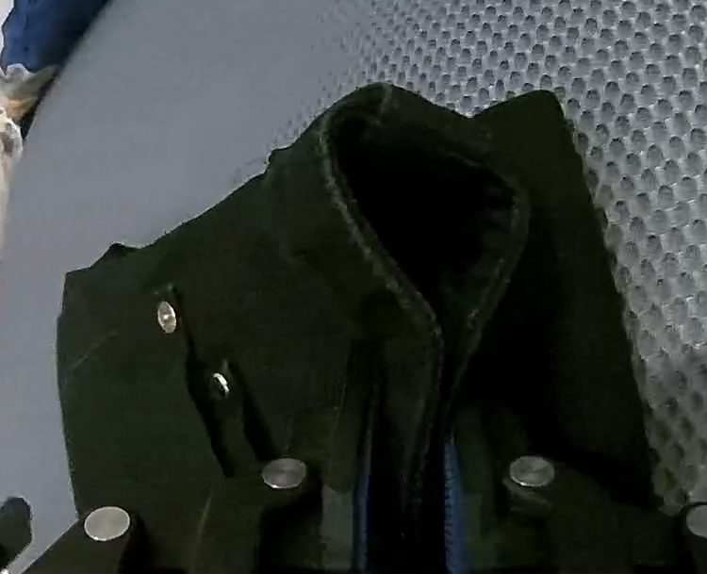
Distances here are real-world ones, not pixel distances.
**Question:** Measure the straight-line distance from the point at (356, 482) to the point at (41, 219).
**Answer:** 54.7 centimetres

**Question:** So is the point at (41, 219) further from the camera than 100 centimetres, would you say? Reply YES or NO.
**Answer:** NO

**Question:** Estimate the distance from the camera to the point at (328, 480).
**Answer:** 8.4 centimetres

